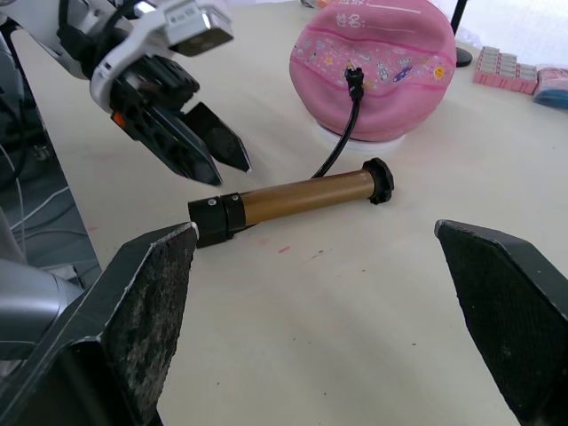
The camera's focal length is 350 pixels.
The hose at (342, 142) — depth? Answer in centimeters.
~34.1 cm
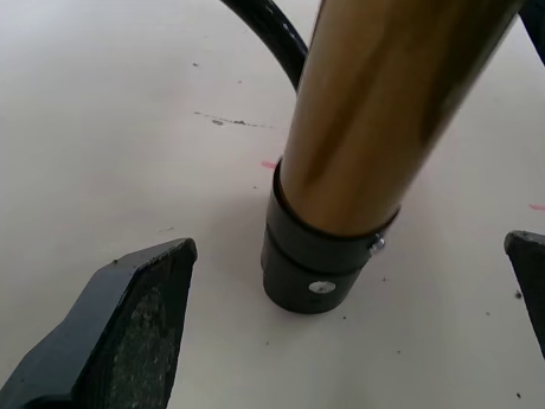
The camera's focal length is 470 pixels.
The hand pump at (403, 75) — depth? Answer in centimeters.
~6.4 cm
